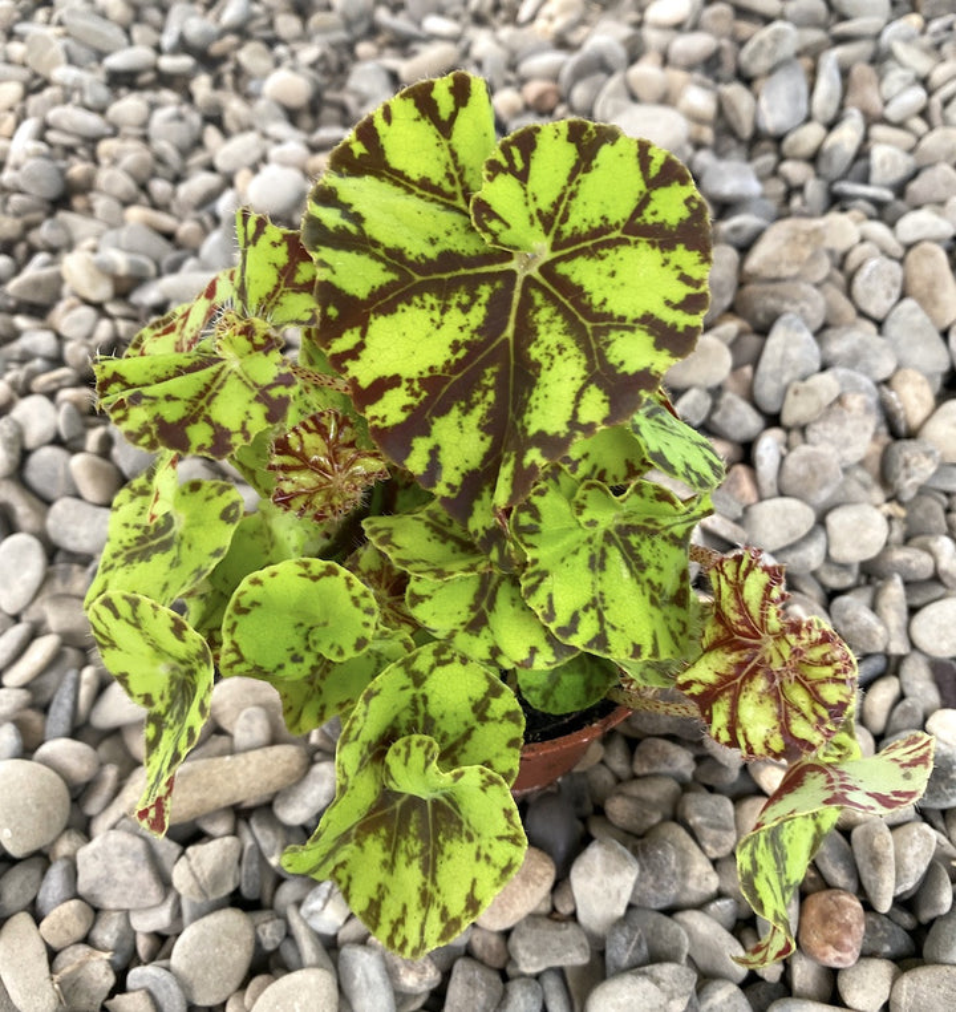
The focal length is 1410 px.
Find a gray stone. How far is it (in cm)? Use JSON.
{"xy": [213, 955], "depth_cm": 47.0}
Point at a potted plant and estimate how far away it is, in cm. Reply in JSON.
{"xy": [458, 511], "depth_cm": 35.6}
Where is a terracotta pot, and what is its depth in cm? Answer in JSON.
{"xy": [560, 753], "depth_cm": 46.0}
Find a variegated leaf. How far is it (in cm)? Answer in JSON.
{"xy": [498, 284], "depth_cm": 35.6}
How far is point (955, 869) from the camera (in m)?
0.482
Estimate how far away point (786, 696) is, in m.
0.370
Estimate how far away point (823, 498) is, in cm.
58.1
